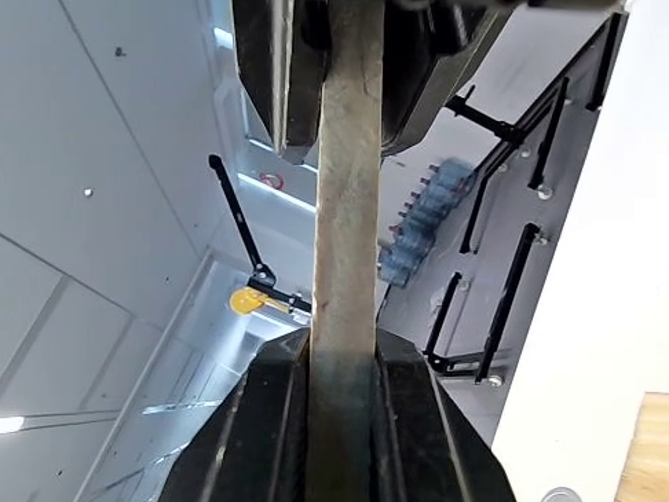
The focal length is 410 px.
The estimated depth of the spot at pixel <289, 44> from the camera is 8.3 cm.
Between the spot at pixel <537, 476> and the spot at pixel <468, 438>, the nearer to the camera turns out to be the spot at pixel <468, 438>.
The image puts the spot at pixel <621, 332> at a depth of 34.5 cm.
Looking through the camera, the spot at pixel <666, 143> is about 41.2 cm away.
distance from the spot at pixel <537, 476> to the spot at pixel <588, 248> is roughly 24.9 cm
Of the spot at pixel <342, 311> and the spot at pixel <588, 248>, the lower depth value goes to the spot at pixel <342, 311>.
